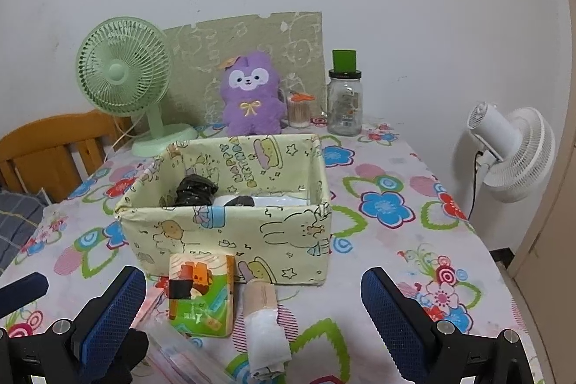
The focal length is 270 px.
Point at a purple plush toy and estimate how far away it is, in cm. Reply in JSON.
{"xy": [253, 93], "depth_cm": 55.9}
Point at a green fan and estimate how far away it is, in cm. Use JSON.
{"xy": [126, 73], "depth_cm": 44.2}
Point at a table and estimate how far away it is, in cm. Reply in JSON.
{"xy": [452, 253], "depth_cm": 25.0}
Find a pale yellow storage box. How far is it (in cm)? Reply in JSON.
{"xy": [229, 231], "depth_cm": 22.1}
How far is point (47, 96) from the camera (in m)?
0.69
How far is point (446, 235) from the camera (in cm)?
27.6
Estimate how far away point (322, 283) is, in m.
0.25
